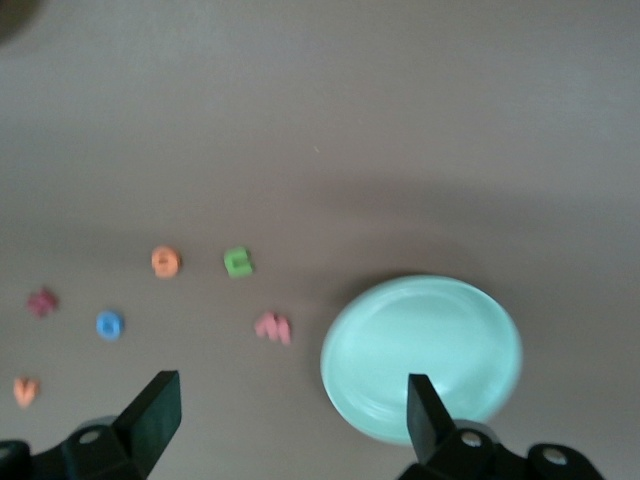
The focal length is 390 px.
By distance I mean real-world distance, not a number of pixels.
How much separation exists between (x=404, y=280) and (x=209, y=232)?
191 millimetres

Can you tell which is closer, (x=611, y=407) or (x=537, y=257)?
(x=537, y=257)

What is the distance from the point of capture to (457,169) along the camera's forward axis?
34.9 cm

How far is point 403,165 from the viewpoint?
348 millimetres

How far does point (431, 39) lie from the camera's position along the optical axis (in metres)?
0.32

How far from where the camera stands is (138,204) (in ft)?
1.19

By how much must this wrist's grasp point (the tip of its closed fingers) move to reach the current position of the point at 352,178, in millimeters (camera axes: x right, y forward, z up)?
(38, 189, 117)

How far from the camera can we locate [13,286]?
15.29 inches

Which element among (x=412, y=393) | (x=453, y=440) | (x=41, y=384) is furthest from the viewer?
(x=41, y=384)

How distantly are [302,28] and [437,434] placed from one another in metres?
0.31

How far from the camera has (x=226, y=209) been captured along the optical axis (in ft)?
1.19

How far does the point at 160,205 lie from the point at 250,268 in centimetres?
10.3

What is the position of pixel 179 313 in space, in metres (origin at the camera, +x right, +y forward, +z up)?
(-0.148, 0.398, -0.074)

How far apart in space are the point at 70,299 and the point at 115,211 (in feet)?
0.37

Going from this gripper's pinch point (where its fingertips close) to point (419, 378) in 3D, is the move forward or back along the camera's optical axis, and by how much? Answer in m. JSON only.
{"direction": "back", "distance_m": 0.025}

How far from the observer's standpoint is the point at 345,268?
38.1cm

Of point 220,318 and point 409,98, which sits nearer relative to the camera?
point 409,98

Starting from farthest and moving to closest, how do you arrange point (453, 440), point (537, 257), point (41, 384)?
1. point (41, 384)
2. point (537, 257)
3. point (453, 440)

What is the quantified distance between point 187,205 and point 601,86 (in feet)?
1.24

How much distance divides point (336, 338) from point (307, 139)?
191mm

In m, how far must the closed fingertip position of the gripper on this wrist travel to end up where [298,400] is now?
0.29

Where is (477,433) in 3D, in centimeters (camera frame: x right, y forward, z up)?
(4.2, 10.5, -5.2)

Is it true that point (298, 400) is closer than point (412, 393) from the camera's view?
No

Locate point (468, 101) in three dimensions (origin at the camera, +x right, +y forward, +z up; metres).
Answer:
(0.125, 0.330, 0.120)

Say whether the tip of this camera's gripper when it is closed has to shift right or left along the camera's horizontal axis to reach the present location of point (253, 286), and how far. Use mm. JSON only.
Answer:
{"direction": "left", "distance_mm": 58}

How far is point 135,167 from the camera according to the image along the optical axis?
35.0 cm

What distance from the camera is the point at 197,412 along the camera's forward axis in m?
0.44
